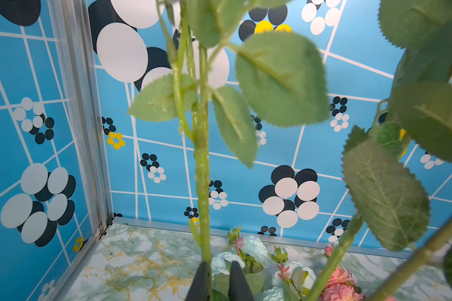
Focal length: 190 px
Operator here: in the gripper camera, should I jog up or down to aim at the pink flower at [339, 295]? Needs to go down.
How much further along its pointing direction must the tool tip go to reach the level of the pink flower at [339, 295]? Close to 14.3 centimetres.
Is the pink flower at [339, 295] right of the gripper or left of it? Going by the photo, right.
